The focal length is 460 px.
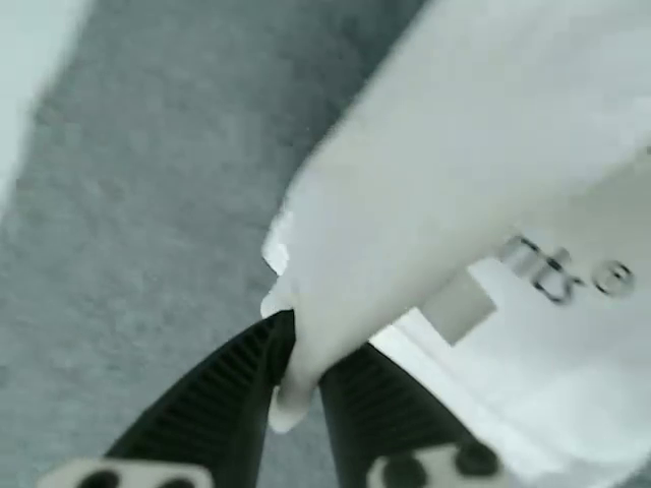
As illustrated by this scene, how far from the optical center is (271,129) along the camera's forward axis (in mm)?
217

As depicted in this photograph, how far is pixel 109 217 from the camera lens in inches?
10.48

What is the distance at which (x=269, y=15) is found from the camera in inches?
8.29

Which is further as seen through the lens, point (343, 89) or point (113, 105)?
point (113, 105)

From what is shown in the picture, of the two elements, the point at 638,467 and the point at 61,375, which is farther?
the point at 61,375

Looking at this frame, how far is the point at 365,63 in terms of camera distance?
0.195 meters

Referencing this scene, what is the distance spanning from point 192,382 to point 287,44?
0.535 feet

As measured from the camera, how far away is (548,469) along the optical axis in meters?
0.187

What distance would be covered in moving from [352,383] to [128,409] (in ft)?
0.737

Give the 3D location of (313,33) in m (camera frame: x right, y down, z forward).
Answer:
(-0.004, -0.093, 0.203)

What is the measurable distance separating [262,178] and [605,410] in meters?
0.173

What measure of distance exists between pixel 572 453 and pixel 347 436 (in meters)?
0.140

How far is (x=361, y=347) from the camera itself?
119 millimetres

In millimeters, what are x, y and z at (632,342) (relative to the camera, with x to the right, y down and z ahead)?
(113, 36, 168)

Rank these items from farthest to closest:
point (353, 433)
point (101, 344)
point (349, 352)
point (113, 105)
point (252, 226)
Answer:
point (101, 344), point (113, 105), point (252, 226), point (349, 352), point (353, 433)

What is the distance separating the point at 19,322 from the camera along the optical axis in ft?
1.027

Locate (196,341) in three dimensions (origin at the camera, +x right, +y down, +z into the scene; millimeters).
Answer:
(-69, 53, 251)

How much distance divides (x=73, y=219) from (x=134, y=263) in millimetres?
53

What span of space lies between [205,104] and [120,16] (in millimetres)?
70

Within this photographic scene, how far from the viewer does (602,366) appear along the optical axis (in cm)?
17.4

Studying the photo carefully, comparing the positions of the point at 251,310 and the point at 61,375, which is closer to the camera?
the point at 251,310

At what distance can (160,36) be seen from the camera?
0.774ft

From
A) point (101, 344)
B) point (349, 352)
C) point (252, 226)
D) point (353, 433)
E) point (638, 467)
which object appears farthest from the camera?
point (101, 344)
